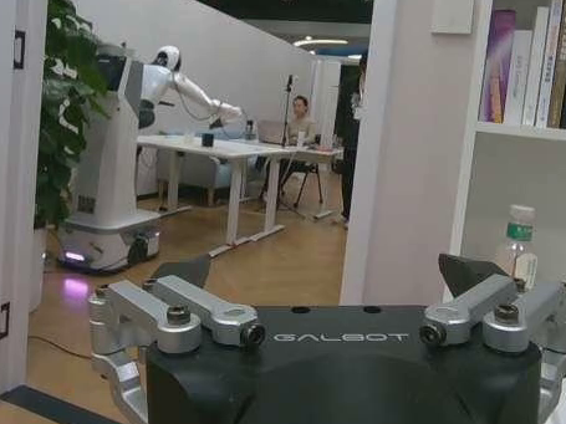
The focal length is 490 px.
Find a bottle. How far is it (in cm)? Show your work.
Pixel: (515, 256)
Edges: (499, 247), (531, 247)
Size in the image = 531 - 499 = 32 px
Physical size ≈ 5.3 cm
Distance from the camera = focal length * physical size / size in the image = 490 * 5.3 / 32 = 81.2 cm
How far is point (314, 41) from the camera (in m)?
6.856
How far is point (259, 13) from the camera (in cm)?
715.8
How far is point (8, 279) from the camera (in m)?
1.663
